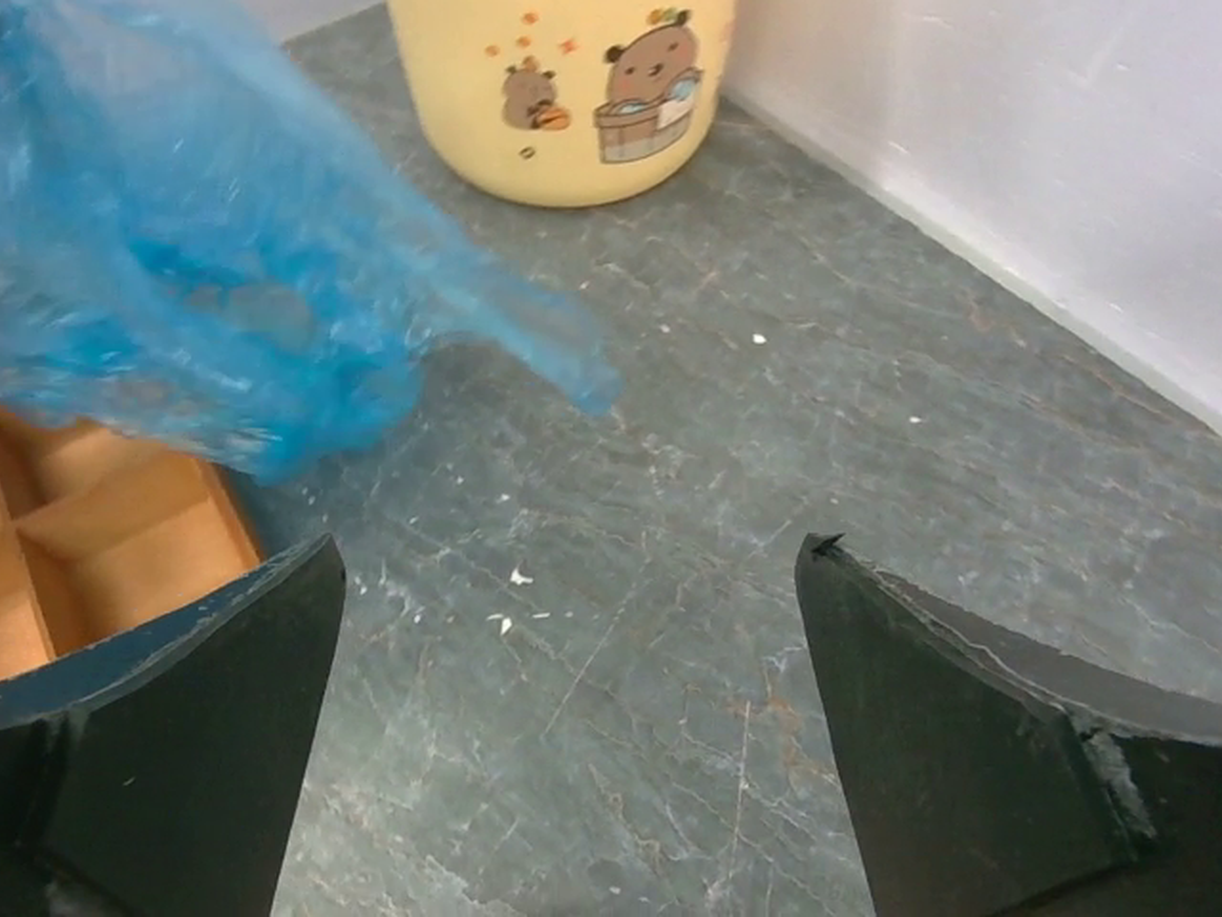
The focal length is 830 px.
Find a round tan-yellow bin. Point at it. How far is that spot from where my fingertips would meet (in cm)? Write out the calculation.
Where the fingertips would meet: pixel (567, 554), depth ≈ 15.0 cm
Round tan-yellow bin: pixel (566, 86), depth ≈ 45.4 cm
Forward = object depth - fingertip depth = 45.4 - 15.0 = 30.4 cm
Right of the fingertips ≈ -0.4 cm
Down from the fingertips ≈ -22.3 cm
Straight-line distance = sqrt(forward^2 + right^2 + down^2) = sqrt(30.4^2 + (-0.4)^2 + (-22.3)^2) = 37.7 cm
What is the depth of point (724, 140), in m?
0.585
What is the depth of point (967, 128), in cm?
50.5
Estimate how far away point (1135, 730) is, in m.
0.065
